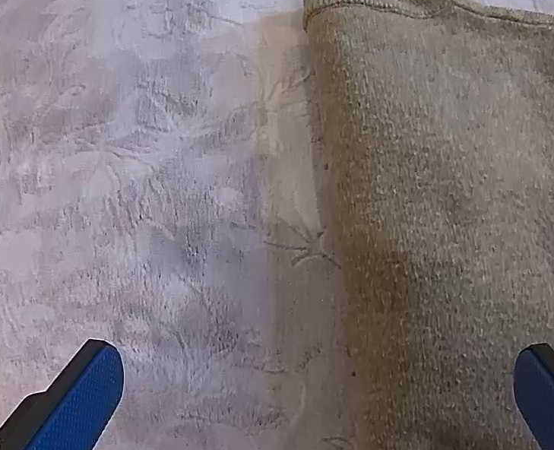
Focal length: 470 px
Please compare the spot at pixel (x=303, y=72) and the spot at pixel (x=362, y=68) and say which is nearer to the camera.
The spot at pixel (x=362, y=68)
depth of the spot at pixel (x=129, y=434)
Approximately 20.0 cm
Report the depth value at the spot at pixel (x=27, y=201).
Approximately 23.4 cm
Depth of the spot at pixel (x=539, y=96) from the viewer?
Approximately 20.4 cm
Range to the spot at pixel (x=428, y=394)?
Approximately 16.2 cm
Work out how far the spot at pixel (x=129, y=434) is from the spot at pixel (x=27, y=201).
Approximately 13.4 cm
